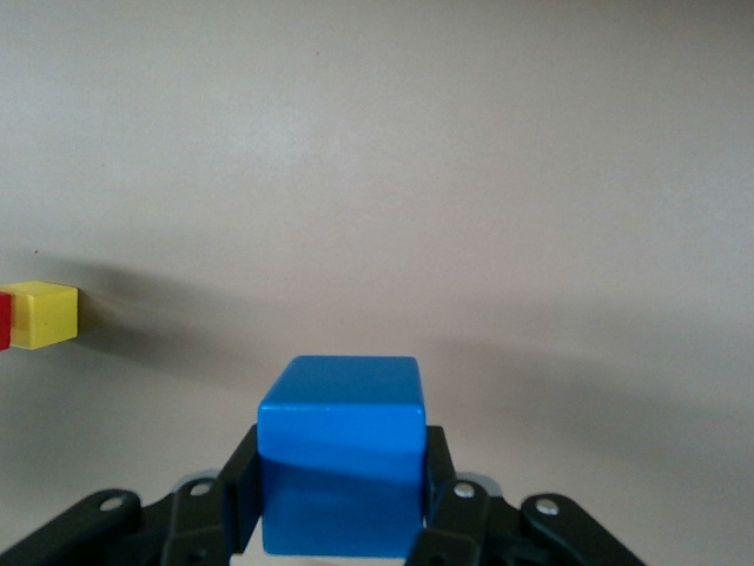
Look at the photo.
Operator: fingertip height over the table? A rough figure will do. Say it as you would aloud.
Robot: twenty-two centimetres
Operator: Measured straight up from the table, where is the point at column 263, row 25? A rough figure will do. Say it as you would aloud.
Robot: zero centimetres
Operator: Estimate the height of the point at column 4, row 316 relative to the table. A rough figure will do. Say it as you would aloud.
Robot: six centimetres
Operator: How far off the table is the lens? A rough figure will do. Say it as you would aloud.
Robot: thirty-seven centimetres
